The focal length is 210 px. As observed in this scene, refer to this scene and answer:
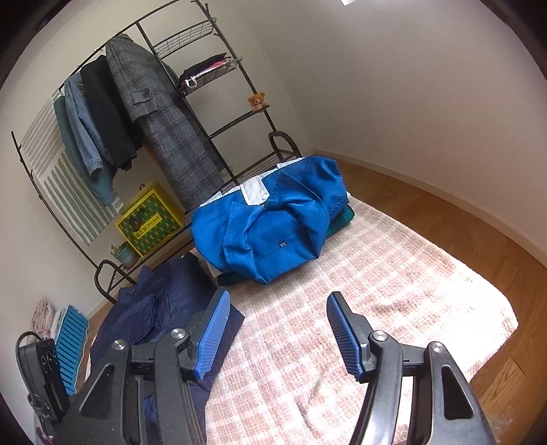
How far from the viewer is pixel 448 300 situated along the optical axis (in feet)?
0.733

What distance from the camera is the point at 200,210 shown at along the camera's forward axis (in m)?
0.476

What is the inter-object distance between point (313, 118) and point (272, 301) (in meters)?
1.387

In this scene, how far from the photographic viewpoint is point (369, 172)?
3.648 feet

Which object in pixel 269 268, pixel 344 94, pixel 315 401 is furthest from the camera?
pixel 344 94

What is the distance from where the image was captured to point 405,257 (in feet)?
1.044

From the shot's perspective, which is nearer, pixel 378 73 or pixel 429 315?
pixel 429 315

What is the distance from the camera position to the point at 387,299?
0.281 m

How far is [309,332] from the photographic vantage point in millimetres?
294

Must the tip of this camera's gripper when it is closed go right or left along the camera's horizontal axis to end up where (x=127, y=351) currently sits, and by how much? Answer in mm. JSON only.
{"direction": "left", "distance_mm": 60}

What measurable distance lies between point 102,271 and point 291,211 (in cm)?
191.5

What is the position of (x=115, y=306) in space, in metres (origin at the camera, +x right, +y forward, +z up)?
(-0.614, 0.605, -0.272)

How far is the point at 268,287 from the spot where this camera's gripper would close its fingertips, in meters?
0.279

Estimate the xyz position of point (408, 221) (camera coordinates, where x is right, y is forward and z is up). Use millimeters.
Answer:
(549, 747, 57)

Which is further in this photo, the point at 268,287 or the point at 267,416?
the point at 268,287

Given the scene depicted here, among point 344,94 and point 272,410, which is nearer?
point 272,410

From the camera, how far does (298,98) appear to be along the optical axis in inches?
50.90

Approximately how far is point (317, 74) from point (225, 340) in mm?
1317

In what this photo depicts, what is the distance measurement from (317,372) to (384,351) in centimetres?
23.0

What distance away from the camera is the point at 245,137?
1.383 meters

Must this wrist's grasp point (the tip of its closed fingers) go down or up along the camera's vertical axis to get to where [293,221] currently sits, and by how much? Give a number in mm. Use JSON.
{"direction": "up", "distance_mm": 61}

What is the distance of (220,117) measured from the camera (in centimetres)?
125.7

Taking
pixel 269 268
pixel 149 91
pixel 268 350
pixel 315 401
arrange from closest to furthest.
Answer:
pixel 315 401, pixel 268 350, pixel 269 268, pixel 149 91

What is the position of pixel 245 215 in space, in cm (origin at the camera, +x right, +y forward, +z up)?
(-5.7, 40.5, 3.8)

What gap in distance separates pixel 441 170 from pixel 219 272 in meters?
0.924

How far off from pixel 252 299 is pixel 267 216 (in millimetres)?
160

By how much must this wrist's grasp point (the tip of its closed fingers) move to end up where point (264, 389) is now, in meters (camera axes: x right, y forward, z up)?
(-0.016, 0.119, -0.185)
